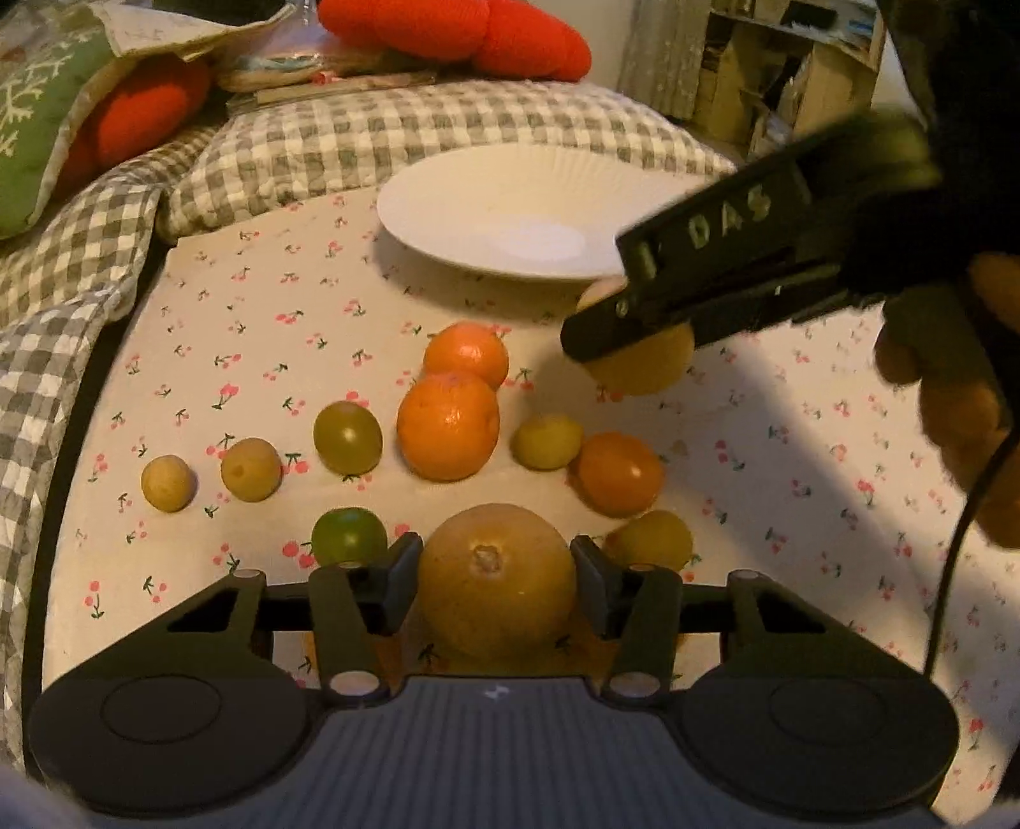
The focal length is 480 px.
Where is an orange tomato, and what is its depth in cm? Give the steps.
Pixel: (618, 473)
Edge pixels: (577, 457), (658, 493)
Apparent size = √((658 − 577)² + (493 − 457)²) = 89 px
True size ≈ 3.5 cm
Depth = focal length × true size / apparent size = 480 × 3.5 / 89 = 18.9 cm
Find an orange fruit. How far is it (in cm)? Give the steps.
Pixel: (447, 418)
Edge pixels: (448, 373), (448, 481)
Apparent size = 481 − 373 = 108 px
True size ≈ 4.1 cm
Depth = focal length × true size / apparent size = 480 × 4.1 / 108 = 18.2 cm
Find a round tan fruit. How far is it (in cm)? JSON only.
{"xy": [497, 588], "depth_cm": 11.2}
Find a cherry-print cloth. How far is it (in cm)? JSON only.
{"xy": [802, 467], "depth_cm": 20.0}
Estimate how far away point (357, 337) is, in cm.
24.7
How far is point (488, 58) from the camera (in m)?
0.405
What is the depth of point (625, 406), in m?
0.222
